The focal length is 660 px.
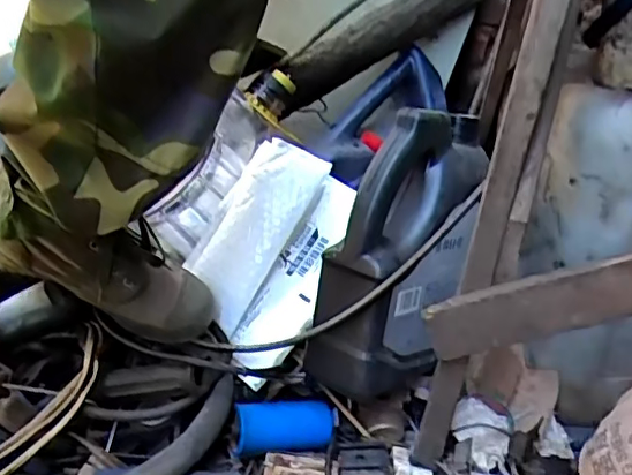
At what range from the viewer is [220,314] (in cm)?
68.2

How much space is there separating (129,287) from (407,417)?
31.5 centimetres

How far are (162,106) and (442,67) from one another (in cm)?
35.0

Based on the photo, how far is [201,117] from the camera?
1.577 feet

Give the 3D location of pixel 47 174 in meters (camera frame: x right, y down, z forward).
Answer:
(-0.205, -0.048, 0.502)

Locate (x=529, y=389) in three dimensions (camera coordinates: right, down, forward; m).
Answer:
(0.227, 0.161, 0.698)

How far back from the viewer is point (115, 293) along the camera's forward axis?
61.4cm

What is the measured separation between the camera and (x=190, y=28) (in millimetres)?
422

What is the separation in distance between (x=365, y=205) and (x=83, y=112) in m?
0.25

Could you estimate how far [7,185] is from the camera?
0.54 metres

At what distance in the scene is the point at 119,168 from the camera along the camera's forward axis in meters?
0.52

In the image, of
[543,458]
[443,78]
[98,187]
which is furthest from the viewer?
[443,78]

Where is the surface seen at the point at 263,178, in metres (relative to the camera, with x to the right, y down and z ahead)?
(-0.053, -0.060, 0.662)

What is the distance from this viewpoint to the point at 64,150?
0.51m

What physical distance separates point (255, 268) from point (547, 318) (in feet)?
0.95

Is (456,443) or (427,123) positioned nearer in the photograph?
(427,123)

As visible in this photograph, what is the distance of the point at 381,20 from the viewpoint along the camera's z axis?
634 mm

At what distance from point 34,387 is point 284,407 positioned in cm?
23.5

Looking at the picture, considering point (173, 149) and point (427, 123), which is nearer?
point (173, 149)

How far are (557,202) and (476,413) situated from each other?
0.22m

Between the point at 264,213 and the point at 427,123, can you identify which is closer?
the point at 427,123

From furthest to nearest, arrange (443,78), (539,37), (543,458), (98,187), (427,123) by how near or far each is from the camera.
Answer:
1. (443,78)
2. (543,458)
3. (427,123)
4. (98,187)
5. (539,37)

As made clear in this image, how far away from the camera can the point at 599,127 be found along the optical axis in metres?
0.55
